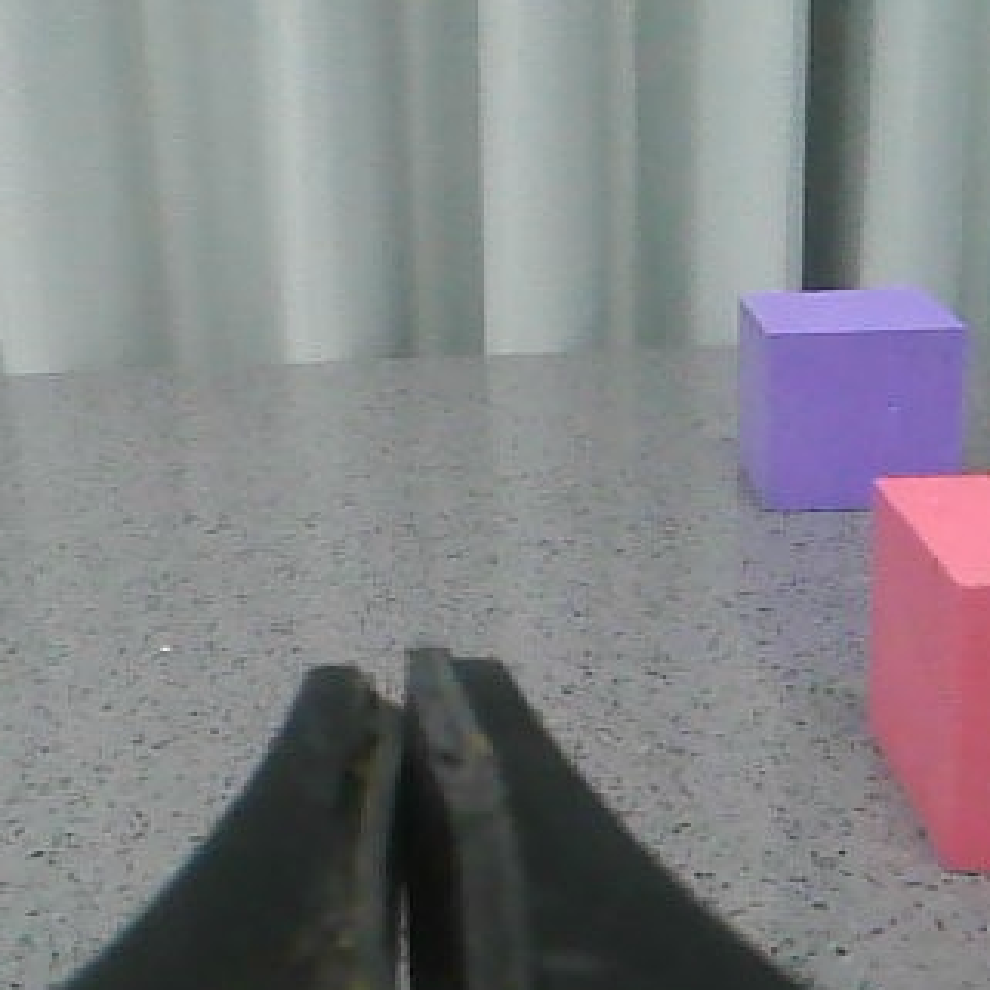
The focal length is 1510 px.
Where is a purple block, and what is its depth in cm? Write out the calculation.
Location: (849, 377)
Edge pixels: (852, 291), (852, 507)
Apparent size = 507 - 291 = 216 px
True size ≈ 7.3 cm
Distance = focal length · true size / apparent size = 1510 · 7.3 / 216 = 51.0 cm
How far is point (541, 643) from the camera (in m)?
0.40
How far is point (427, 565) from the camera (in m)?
0.46
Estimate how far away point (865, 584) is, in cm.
43.0
